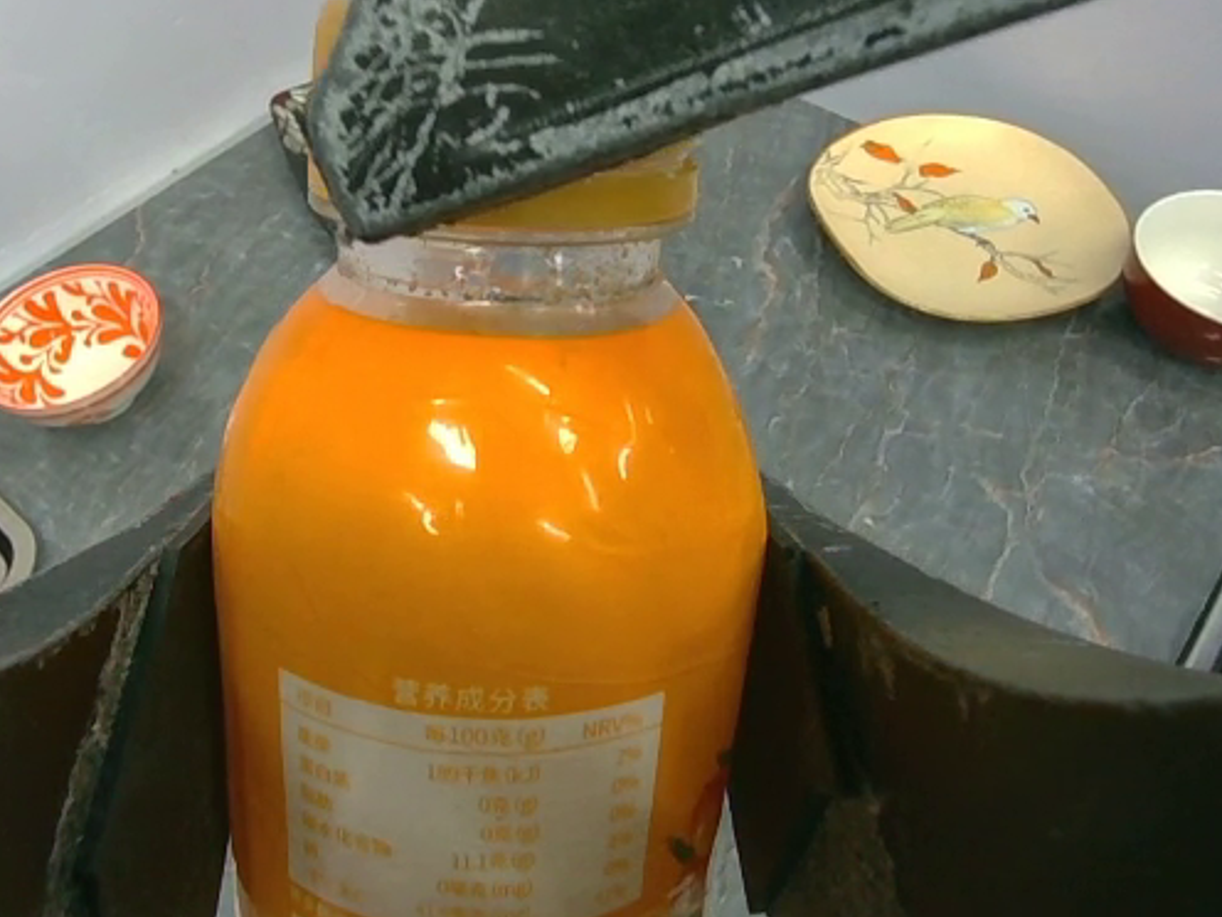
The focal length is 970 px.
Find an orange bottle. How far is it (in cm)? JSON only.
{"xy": [486, 467], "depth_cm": 8.8}
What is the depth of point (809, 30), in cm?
6.7
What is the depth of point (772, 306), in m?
0.63
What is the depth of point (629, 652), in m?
0.08
